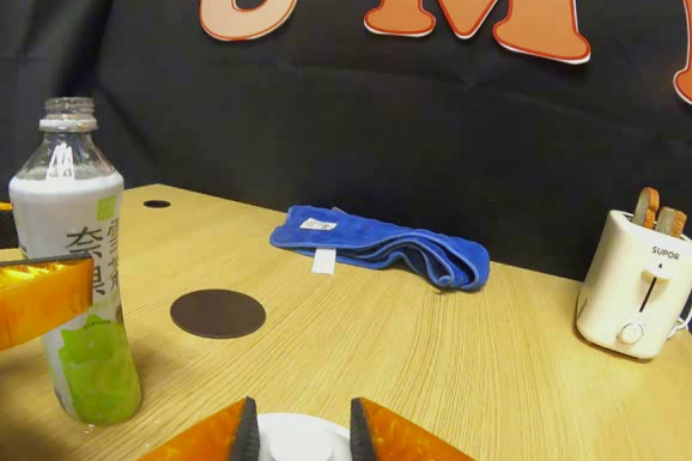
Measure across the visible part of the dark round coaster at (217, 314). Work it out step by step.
True span ≈ 9.3 cm
Edges: (170, 314), (266, 314)
Span in pixels = 266 - 170 = 96 px
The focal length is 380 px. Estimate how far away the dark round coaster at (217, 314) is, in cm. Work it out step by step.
Depth = focal length * true span / span in pixels = 380 * 9.3 / 96 = 36.8 cm
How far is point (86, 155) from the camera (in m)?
0.145
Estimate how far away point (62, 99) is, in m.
0.135
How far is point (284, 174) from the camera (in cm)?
69.6
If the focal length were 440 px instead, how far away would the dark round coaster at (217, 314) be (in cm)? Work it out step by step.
Depth = focal length * true span / span in pixels = 440 * 9.3 / 96 = 42.6 cm
